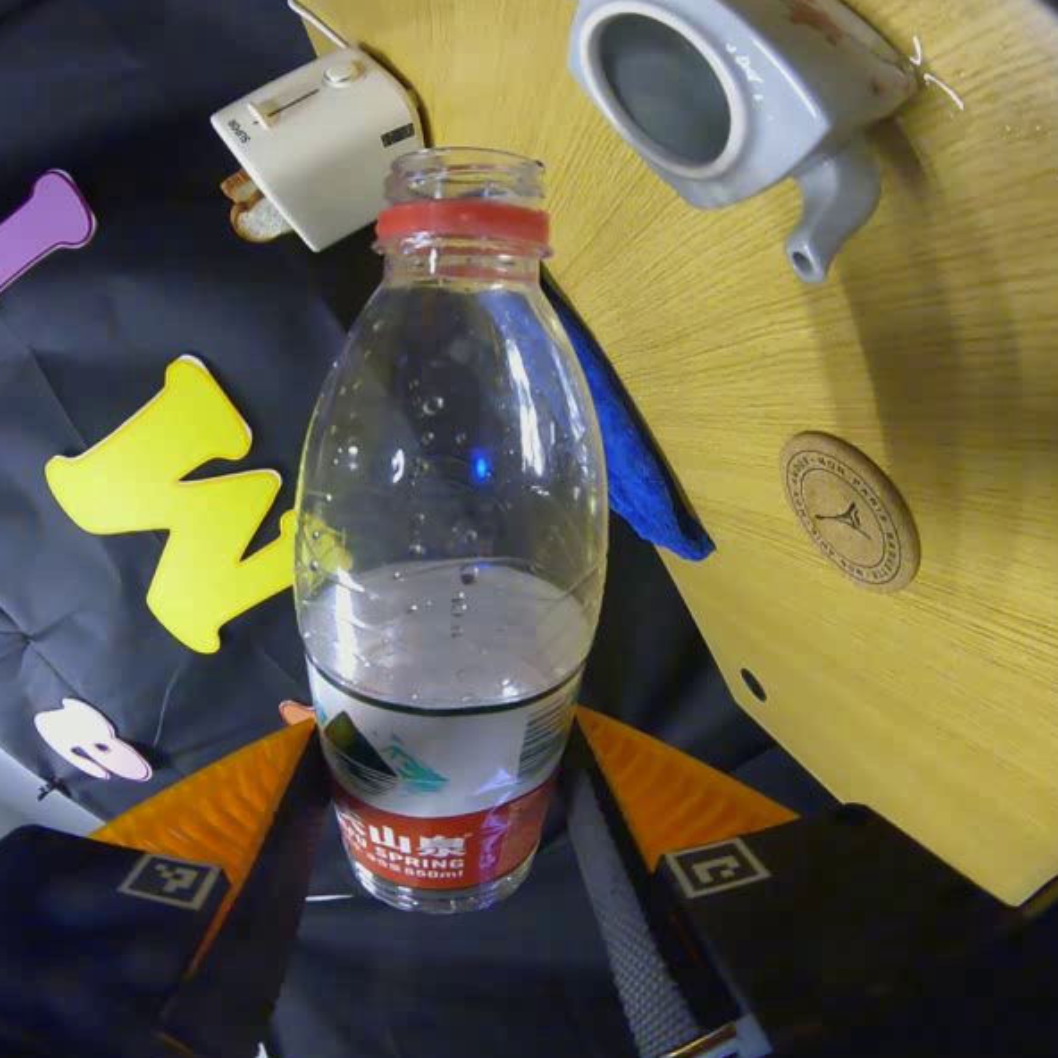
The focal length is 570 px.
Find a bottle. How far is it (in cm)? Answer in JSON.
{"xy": [454, 474], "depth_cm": 9.0}
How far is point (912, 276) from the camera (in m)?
0.121
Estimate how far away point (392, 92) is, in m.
0.329
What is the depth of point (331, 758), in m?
0.113
